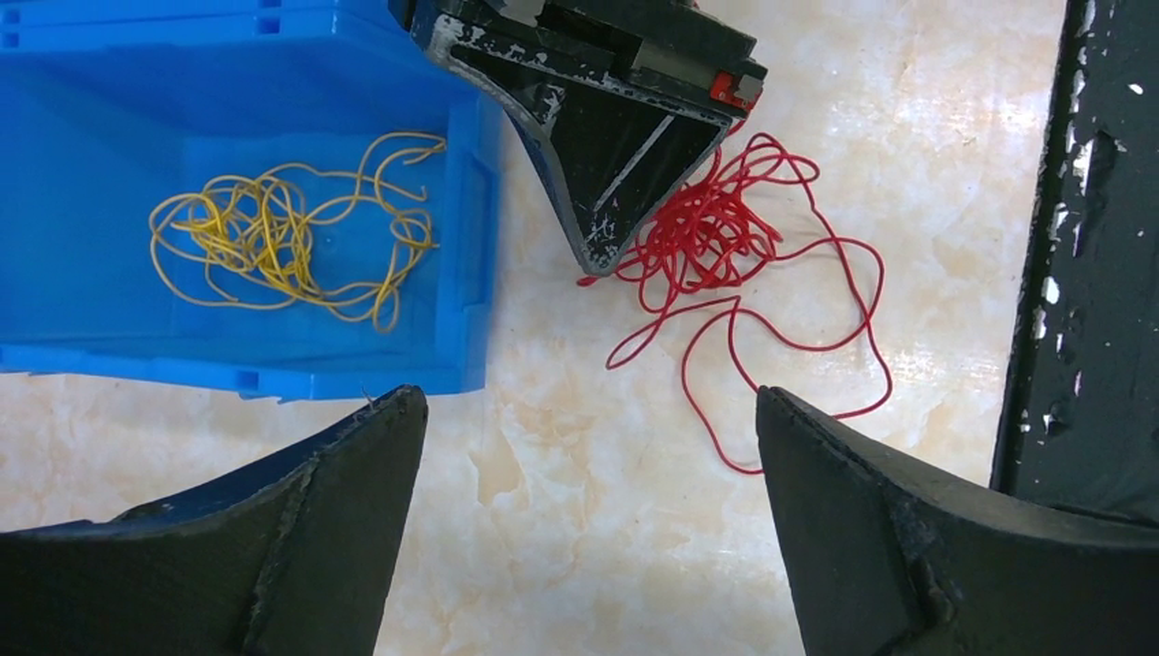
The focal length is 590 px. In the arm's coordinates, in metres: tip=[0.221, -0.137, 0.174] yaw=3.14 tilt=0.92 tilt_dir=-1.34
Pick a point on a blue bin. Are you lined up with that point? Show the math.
Blue bin: at (155, 99)
Where the gripper would land if lowered straight down: (682, 369)
Offset right in the picture: about -0.265 m
Offset up in the picture: about 0.143 m
Picture right, in the arm's axes = (cos(yaw), sin(yaw)) = (cos(3.14), sin(3.14)) = (-1.000, 0.002)
Picture up, in the arm's axes = (-sin(yaw), cos(yaw)) = (-0.002, -1.000)
Move = offset right * picture right + offset up * picture up = -0.265 * (-1.000, 0.002) + 0.143 * (-0.002, -1.000) = (0.265, -0.144) m
Goal = tip + move = (0.221, -0.137) + (0.265, -0.144) = (0.486, -0.281) m
Distance to move = sqrt(0.265^2 + (-0.144)^2) = 0.302 m
Lined up (within 0.02 m)? 0.302 >= 0.02, so no
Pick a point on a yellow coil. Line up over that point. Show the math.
Yellow coil: at (248, 222)
Where the gripper would land if lowered straight down: (682, 369)
Offset right in the picture: about -0.242 m
Offset up in the picture: about 0.083 m
Picture right, in the arm's axes = (cos(yaw), sin(yaw)) = (cos(3.14), sin(3.14)) = (-1.000, 0.002)
Picture up, in the arm's axes = (-sin(yaw), cos(yaw)) = (-0.002, -1.000)
Move = offset right * picture right + offset up * picture up = -0.242 * (-1.000, 0.002) + 0.083 * (-0.002, -1.000) = (0.242, -0.083) m
Goal = tip + move = (0.221, -0.137) + (0.242, -0.083) = (0.463, -0.220) m
Distance to move = sqrt(0.242^2 + (-0.083)^2) = 0.256 m
Lined up already (within 0.02 m)? 0.256 >= 0.02, so no
